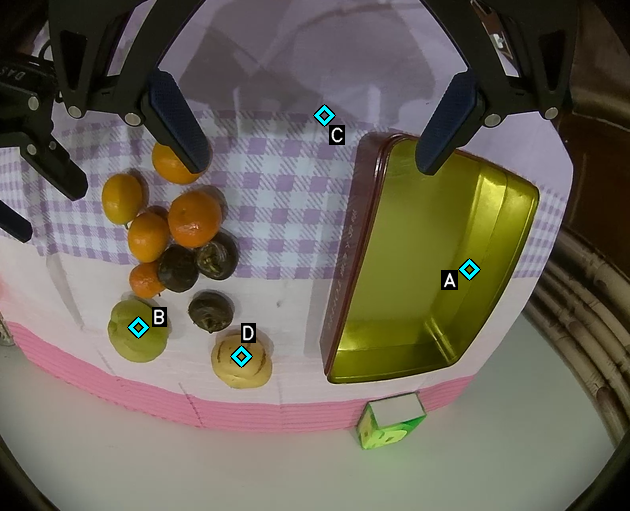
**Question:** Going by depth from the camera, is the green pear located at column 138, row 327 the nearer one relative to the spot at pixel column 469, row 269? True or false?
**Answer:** true

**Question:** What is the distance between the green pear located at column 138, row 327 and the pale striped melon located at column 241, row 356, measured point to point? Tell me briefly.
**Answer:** About 104 millimetres, straight-line.

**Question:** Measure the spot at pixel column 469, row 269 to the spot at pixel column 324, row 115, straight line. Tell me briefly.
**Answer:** The distance is about 216 millimetres.

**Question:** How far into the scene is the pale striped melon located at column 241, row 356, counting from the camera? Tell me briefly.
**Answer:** Close to 205 millimetres.

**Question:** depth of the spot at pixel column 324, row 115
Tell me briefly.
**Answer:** I'd say 150 millimetres.

